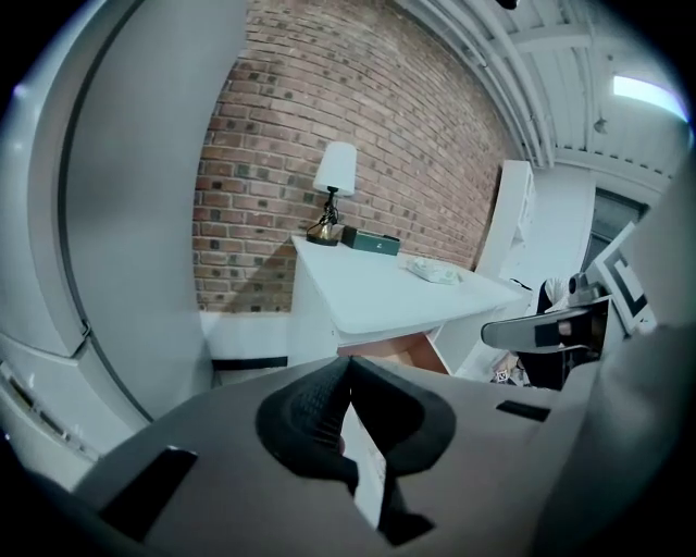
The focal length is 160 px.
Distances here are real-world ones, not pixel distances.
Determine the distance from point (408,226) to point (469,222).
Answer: 0.826 metres
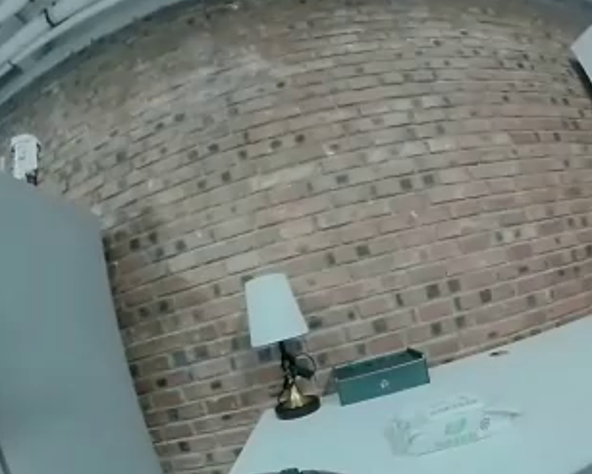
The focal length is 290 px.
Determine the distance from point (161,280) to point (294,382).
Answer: 0.575 metres
